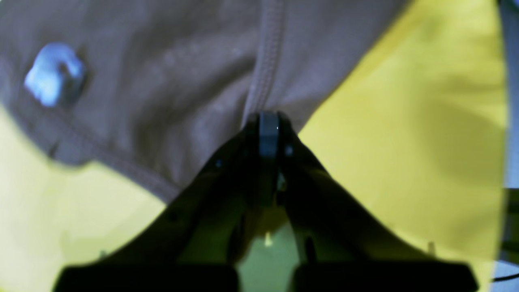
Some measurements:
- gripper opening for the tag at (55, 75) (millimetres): 31
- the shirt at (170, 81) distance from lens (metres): 0.127
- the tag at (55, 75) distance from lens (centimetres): 12.5
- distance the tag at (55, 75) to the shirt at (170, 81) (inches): 2.6
